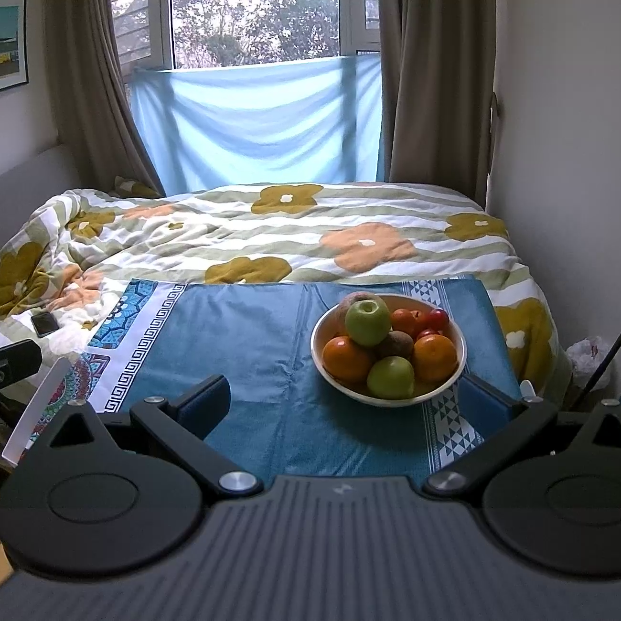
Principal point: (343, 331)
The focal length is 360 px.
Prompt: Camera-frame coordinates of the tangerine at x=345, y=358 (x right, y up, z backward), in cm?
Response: (0.6, -7.5, -41.0)

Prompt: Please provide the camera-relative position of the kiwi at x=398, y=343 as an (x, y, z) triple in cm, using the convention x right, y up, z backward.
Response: (7.0, -5.9, -41.9)

